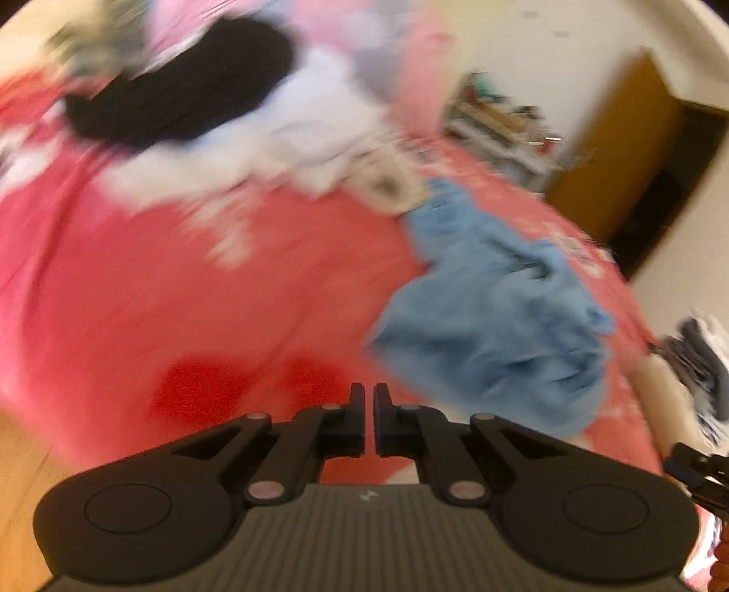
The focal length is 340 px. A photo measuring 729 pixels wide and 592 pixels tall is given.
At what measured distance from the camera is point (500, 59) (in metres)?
1.805

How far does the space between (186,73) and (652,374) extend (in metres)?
0.749

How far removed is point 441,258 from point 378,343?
0.182 metres

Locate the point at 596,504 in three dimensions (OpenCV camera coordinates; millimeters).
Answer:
(46, 39, 49)

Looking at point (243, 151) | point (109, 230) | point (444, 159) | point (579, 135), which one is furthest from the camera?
point (579, 135)

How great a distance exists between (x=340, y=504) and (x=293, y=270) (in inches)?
8.79

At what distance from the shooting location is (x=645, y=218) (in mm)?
2221

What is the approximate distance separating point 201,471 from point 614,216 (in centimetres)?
318.1

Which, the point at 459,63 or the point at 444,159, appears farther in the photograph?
the point at 459,63

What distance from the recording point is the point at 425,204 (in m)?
0.445

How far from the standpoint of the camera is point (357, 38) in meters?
0.598

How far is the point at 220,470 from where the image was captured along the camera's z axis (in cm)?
6.4

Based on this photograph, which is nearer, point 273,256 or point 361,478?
point 361,478

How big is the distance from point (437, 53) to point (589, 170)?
1848 millimetres

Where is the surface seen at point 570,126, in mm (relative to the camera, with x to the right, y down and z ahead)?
(1554, -1424, 1982)

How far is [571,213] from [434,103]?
74.27 inches

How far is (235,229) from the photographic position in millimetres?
267

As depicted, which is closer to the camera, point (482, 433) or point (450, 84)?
point (482, 433)

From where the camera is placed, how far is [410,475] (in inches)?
7.01

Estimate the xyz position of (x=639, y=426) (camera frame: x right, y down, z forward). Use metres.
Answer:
(0.377, 0.157, 0.341)

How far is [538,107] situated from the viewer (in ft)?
6.450

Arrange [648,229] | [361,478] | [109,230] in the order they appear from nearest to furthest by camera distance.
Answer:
[361,478], [109,230], [648,229]

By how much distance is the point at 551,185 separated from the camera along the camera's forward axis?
2.064 m
